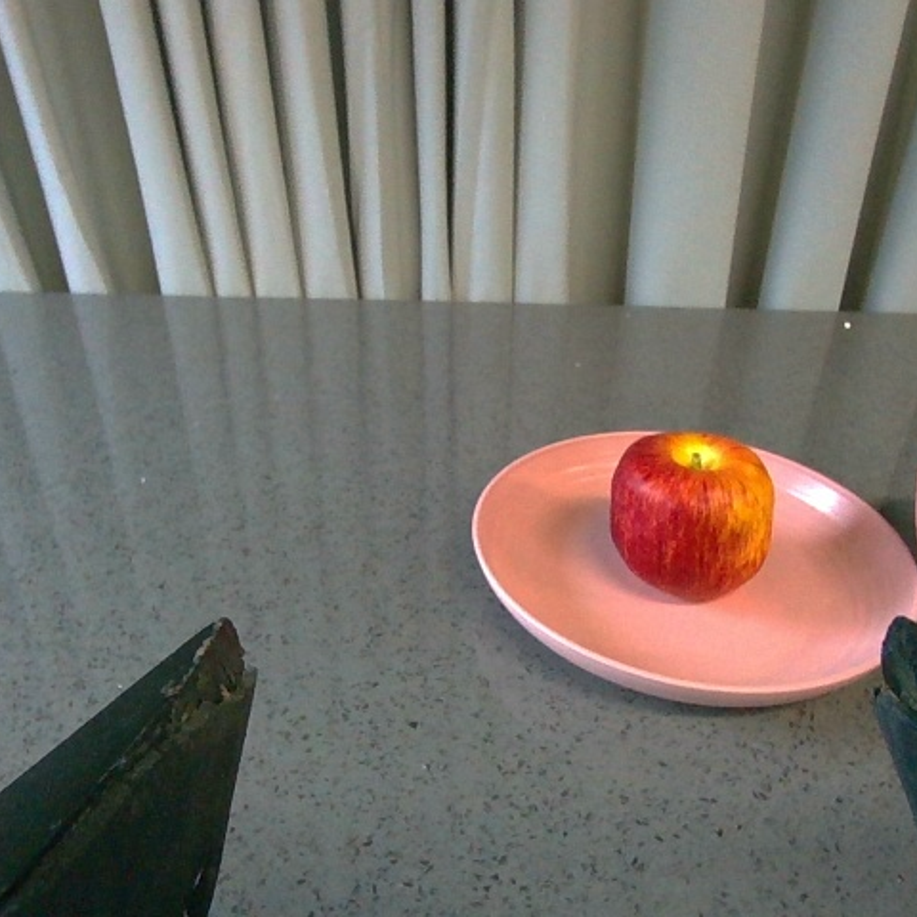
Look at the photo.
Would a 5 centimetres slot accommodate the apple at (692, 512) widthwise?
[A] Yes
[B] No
[B]
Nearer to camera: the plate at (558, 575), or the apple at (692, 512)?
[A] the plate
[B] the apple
[B]
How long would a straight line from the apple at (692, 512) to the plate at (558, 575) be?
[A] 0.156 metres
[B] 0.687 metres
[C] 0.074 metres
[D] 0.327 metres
[C]
